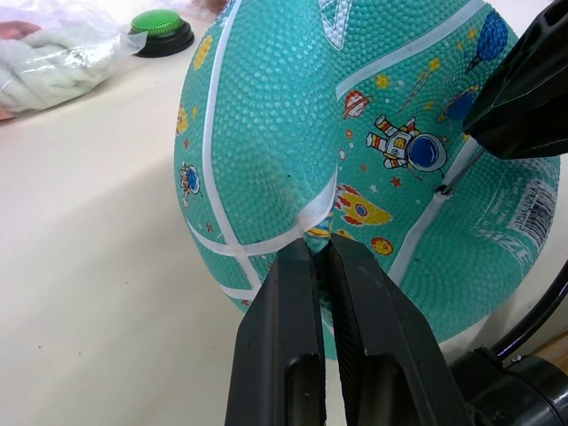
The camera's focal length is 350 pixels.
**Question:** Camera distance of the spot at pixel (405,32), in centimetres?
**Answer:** 13.7 cm

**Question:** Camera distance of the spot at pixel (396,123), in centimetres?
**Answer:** 16.3 cm

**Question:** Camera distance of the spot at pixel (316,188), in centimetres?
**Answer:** 9.1 cm

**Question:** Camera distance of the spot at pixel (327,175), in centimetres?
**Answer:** 9.3 cm

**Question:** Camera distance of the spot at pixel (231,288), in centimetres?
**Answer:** 12.1 cm

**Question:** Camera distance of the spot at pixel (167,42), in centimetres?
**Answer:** 43.6 cm

